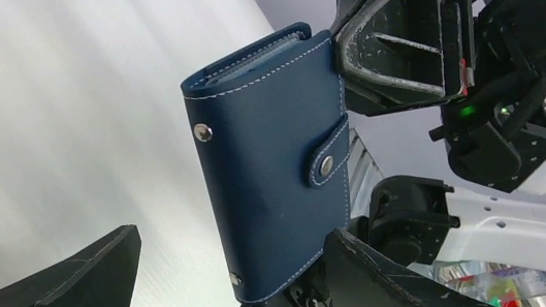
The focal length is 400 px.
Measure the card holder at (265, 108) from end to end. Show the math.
Physical size ~ 10.2 cm
Edge pixels: (251, 45), (309, 266)
Apparent size = sqrt((309 - 251)**2 + (266 - 45)**2) = 228 px
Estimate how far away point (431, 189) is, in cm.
40.6
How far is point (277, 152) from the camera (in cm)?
15.4
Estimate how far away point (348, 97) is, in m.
0.208
